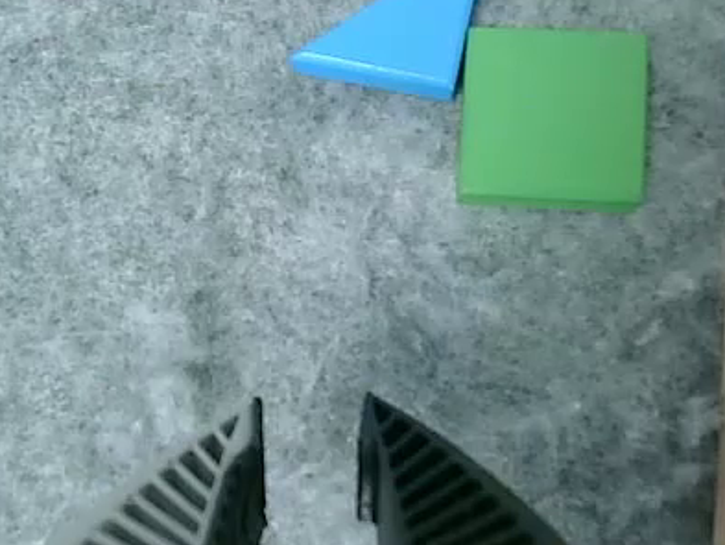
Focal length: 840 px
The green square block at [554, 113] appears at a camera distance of 5.7 in.
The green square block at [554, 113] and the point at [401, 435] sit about 2.4 in from each other.
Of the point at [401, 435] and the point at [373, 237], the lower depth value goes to the point at [401, 435].
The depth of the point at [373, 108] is 6.0 in.
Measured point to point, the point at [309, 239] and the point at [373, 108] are 1.0 in apart.
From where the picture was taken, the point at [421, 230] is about 5.9 in away.
